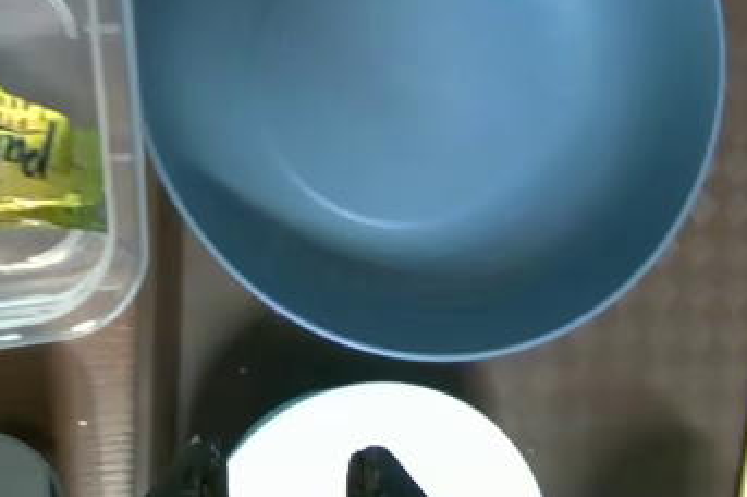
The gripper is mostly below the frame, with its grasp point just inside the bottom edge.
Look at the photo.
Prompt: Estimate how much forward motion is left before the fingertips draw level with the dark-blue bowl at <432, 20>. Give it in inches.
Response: Approximately 8.4 in.

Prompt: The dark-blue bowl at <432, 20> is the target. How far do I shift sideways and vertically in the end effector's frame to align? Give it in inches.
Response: 2.3 in to the right / 1.0 in up.

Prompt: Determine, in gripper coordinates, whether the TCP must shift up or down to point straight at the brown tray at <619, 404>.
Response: Down.

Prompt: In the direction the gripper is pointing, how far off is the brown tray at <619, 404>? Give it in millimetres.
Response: Approximately 159 mm.

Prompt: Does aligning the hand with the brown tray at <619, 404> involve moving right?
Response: Yes.

